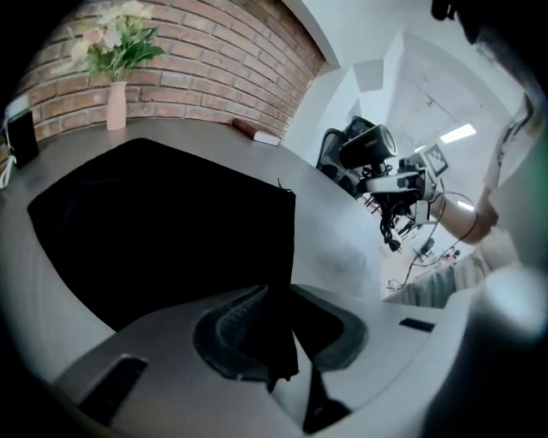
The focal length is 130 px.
Operator: Need to know the nearer one: pixel (x=308, y=128) or pixel (x=229, y=133).
Robot: pixel (x=229, y=133)
Operator: Can you tell how far pixel (x=296, y=109) is from the camera in cm? Round it.
Robot: 75 centimetres
Operator: What depth would a depth sensor at the camera report for pixel (x=278, y=153) in cm? Round it.
Robot: 48 centimetres
Operator: Estimate the camera's range to pixel (x=312, y=275). (Unit: cm) Round it.
Robot: 15 centimetres
Operator: Can you tell how far pixel (x=266, y=125) is from the camera in cm? Round it.
Robot: 71 centimetres
